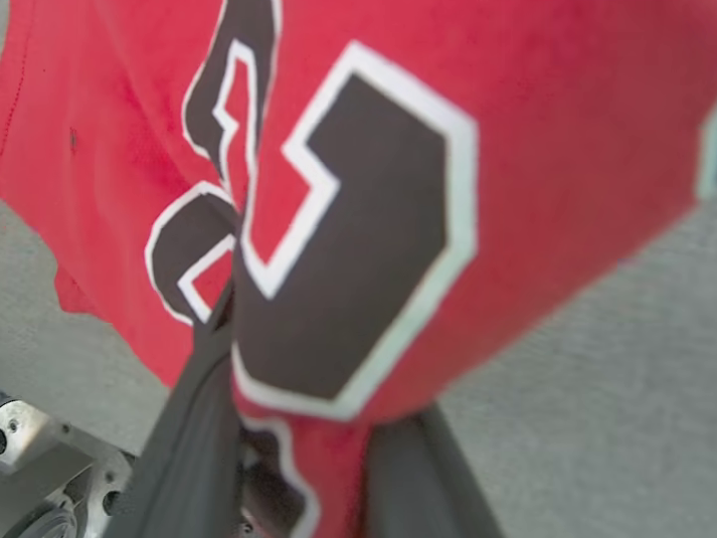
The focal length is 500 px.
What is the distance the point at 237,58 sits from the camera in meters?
0.08

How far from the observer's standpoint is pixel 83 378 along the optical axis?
0.707ft

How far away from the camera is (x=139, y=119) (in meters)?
0.15

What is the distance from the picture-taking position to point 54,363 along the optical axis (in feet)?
0.71

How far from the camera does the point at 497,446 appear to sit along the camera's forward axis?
0.19 meters

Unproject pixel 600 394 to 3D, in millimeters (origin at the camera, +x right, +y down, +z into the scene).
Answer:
(81, 42, 182)

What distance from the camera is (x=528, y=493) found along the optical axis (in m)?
0.19

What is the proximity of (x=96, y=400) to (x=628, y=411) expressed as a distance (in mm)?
213

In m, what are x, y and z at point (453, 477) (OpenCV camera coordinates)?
(0.011, 0.026, 0.065)

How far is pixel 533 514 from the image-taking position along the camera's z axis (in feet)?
0.64

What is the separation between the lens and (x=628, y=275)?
0.17m

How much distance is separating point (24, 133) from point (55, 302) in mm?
75

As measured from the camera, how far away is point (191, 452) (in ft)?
0.20

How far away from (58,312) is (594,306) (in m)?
0.21

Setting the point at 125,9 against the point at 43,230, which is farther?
the point at 43,230

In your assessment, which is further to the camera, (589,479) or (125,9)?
(589,479)

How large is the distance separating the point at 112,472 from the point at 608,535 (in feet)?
1.42

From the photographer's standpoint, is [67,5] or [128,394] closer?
[67,5]

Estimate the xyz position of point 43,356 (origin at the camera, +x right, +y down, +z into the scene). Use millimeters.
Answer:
(-146, 41, 217)

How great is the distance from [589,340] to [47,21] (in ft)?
0.75
